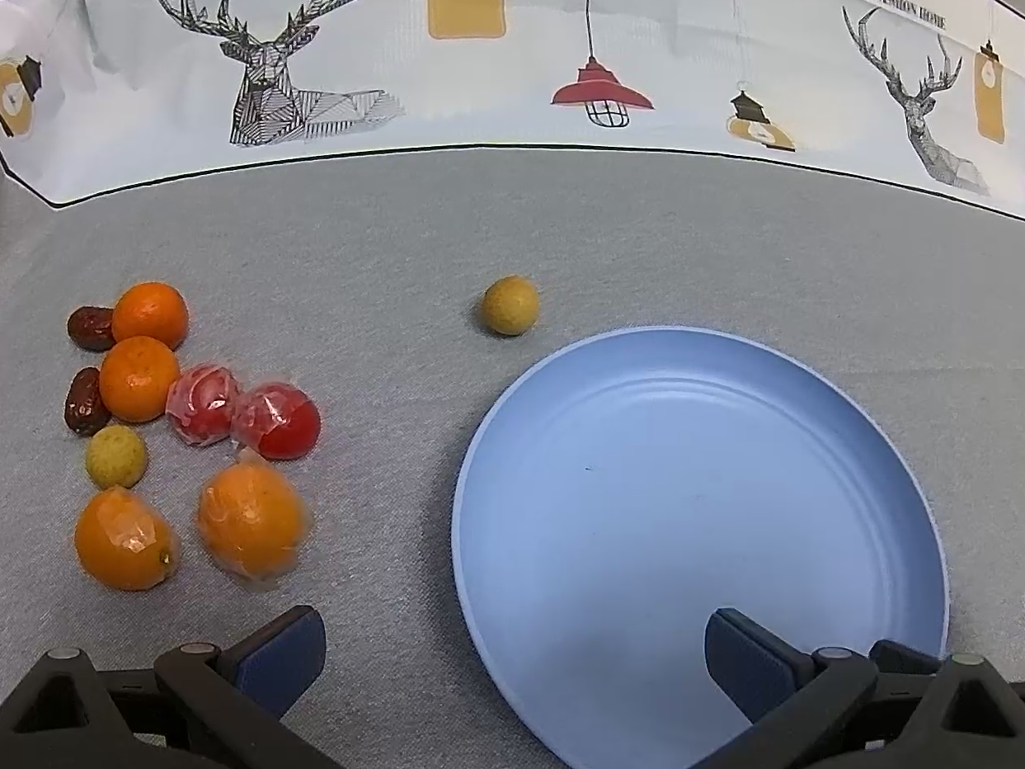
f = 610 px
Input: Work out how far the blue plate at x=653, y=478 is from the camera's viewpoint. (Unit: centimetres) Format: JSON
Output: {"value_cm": 24.3}
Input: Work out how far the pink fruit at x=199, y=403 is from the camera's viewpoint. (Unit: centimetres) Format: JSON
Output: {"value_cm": 21.9}
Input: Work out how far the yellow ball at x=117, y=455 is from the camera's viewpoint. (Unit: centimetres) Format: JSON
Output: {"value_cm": 21.0}
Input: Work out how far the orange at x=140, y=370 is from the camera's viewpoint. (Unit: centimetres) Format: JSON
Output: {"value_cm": 21.9}
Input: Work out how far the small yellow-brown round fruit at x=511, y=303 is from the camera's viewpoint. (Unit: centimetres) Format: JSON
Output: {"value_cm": 27.5}
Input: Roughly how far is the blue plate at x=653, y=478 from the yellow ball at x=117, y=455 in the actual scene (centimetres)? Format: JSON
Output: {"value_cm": 22.0}
